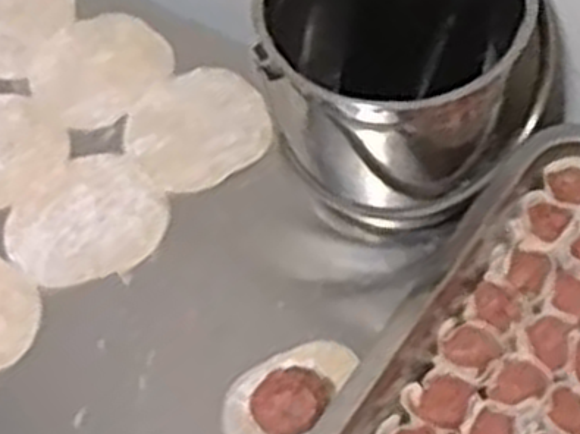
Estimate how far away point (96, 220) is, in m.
0.640
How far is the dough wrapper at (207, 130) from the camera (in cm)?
67.7
